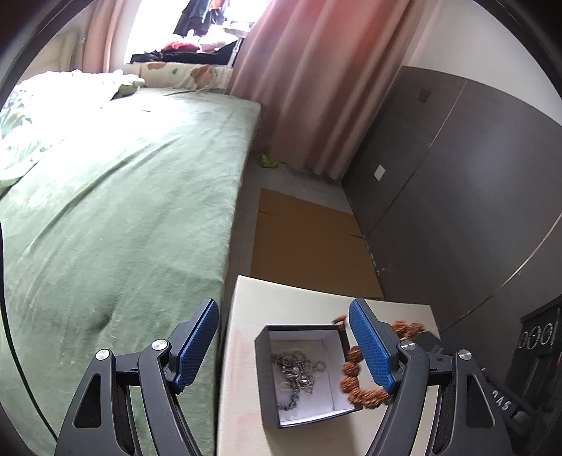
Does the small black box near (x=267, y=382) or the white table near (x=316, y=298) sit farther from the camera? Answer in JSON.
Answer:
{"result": "white table"}
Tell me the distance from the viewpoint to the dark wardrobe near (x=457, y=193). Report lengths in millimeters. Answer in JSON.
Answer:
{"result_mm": 661}
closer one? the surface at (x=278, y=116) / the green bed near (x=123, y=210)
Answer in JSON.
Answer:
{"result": "green bed near (x=123, y=210)"}
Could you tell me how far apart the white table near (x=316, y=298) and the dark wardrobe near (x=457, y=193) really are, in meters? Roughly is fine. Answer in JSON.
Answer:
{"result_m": 0.80}
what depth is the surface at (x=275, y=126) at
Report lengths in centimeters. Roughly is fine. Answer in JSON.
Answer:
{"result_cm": 134}
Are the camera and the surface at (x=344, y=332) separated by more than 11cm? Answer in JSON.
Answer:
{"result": true}
